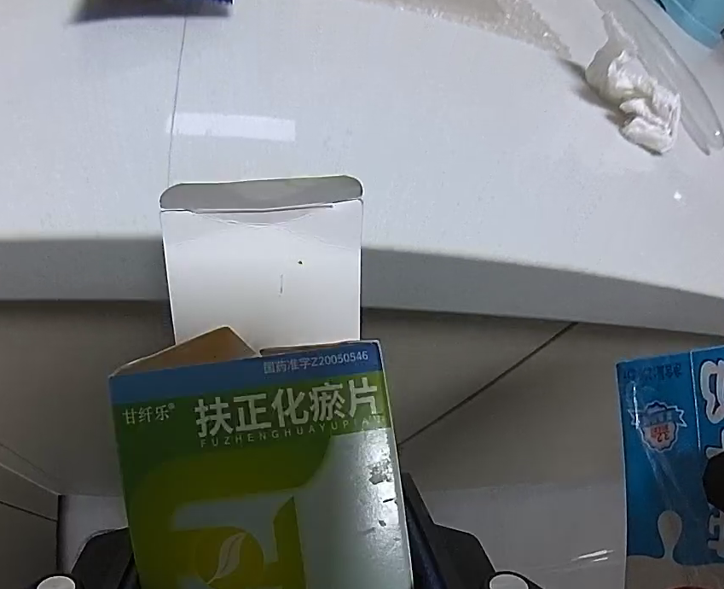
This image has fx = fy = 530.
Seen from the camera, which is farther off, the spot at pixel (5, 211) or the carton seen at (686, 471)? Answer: carton seen at (686, 471)
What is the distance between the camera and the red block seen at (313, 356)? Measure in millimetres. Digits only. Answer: Not visible
